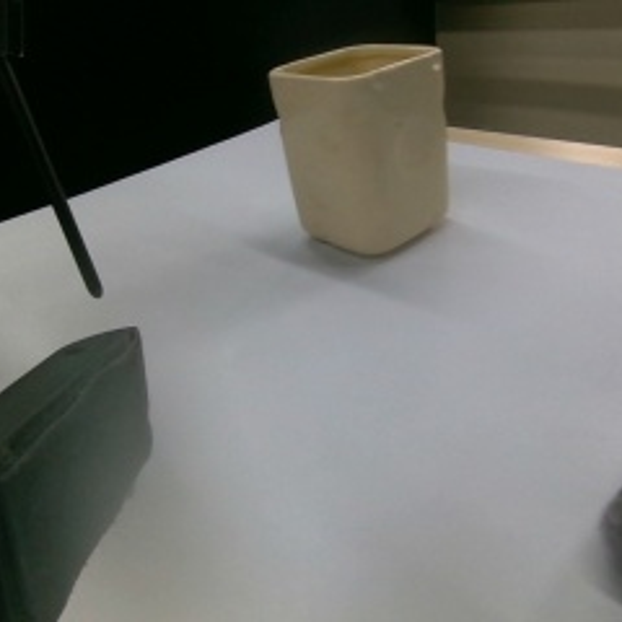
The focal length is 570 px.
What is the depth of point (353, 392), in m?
0.25
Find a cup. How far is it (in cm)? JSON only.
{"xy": [356, 97], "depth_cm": 29.0}
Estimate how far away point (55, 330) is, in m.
0.33
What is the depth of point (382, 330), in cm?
28.5
